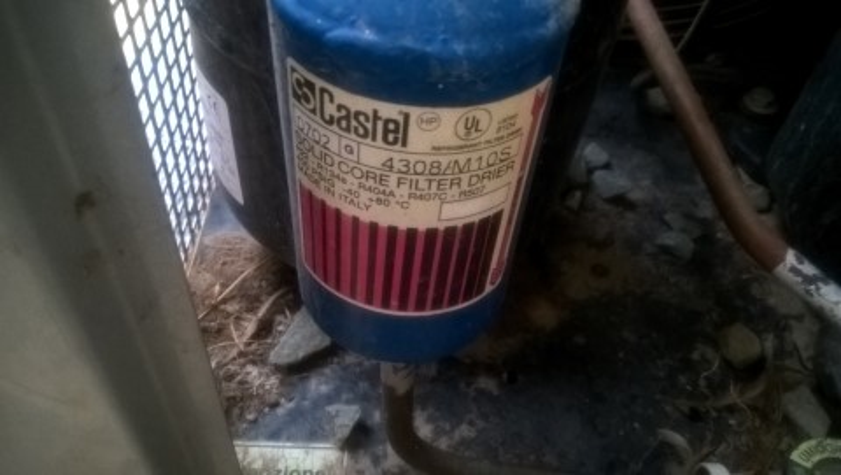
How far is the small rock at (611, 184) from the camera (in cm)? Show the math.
Edges: (592, 184), (631, 184)
Real size ≈ 2.7 cm
Apparent size = 631 - 592 = 39 px
Focal length ≈ 670 px
Distance = focal length * real size / apparent size = 670 * 2.7 / 39 = 46.4 cm
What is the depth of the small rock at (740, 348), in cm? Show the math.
Edges: (723, 328), (756, 362)
Real size ≈ 2.6 cm
Apparent size = sqrt((756 - 723)^2 + (362 - 328)^2) = 47 px
Distance = focal length * real size / apparent size = 670 * 2.6 / 47 = 37.1 cm
